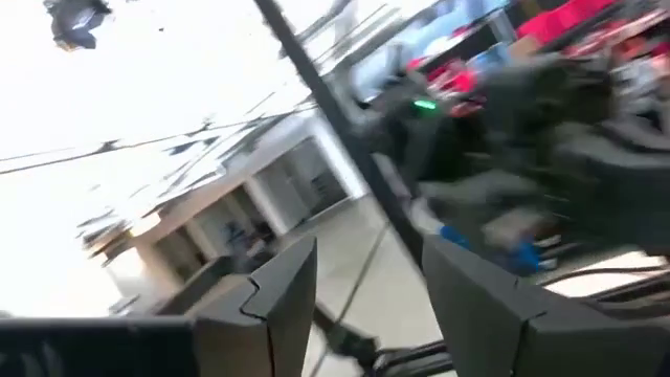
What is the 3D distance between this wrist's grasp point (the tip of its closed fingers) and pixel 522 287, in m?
0.049

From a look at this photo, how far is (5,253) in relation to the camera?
4186 mm

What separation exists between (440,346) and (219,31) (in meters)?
3.563

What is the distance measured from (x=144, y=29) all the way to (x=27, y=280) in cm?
383.9

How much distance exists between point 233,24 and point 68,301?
4456 millimetres

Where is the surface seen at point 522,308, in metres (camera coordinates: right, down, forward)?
(0.034, 0.021, 0.060)

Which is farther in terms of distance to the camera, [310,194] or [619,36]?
[310,194]

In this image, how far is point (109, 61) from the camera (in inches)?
109.72

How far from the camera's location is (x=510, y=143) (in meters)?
0.219

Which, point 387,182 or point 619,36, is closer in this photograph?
point 387,182

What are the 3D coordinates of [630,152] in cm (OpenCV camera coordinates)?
(15.5, -2.0, 17.6)

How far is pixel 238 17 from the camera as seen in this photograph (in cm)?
338.6

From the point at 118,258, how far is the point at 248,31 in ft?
14.123

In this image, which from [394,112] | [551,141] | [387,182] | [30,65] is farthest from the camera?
[30,65]

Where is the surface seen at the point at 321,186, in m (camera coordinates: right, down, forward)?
(-0.261, -0.068, 6.090)

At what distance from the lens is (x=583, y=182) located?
17.4 centimetres

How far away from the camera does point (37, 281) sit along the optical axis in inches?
175.90

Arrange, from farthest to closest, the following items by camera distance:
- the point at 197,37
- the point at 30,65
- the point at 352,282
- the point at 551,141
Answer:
the point at 352,282, the point at 197,37, the point at 30,65, the point at 551,141

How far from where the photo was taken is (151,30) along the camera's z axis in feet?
9.255

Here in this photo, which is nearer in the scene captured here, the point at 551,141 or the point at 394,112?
the point at 551,141

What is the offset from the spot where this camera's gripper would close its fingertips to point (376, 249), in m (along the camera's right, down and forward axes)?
(0.498, 0.735, 4.224)

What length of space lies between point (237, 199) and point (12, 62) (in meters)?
3.863

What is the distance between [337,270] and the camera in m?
4.240

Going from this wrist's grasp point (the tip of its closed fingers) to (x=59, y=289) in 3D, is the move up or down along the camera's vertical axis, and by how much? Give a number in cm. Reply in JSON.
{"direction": "down", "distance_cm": 136.0}

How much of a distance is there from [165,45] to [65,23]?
101.9 cm

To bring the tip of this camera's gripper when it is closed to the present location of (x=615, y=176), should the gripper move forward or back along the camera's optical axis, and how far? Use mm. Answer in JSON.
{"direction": "forward", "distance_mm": 56}

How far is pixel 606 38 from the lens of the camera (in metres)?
1.737
